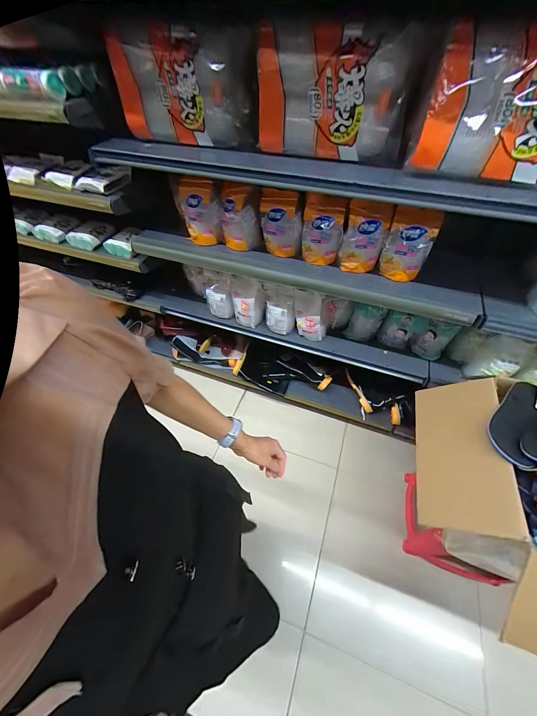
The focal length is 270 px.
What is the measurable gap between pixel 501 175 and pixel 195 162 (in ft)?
2.37

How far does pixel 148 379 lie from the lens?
312mm

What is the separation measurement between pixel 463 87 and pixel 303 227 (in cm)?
43.7

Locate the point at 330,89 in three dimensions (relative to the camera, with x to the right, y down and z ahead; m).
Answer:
(0.133, -0.574, 0.571)

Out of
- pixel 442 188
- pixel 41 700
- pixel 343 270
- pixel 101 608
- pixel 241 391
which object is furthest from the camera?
pixel 241 391

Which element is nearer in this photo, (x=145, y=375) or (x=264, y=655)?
(x=145, y=375)

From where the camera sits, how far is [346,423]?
1414 mm

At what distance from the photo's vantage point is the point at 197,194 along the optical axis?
0.90 meters

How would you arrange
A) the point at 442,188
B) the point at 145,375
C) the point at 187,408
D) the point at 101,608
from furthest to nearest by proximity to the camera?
the point at 442,188 > the point at 187,408 > the point at 145,375 > the point at 101,608

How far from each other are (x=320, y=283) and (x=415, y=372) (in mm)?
519

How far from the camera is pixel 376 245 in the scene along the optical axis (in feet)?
2.58

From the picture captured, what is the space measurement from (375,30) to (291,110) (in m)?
0.27

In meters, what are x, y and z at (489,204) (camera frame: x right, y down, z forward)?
(0.466, -0.324, 0.562)

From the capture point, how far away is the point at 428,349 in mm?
1018

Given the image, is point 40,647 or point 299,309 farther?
point 299,309

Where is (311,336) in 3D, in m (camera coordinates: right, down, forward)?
(0.179, -0.087, 1.103)

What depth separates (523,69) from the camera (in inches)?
17.99

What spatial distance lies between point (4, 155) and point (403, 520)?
2.33 metres

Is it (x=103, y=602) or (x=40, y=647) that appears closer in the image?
(x=40, y=647)

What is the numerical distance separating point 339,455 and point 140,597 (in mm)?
1230

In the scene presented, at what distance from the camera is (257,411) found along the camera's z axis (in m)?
1.52

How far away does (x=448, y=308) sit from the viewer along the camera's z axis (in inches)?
30.22

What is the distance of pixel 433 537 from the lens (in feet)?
3.50
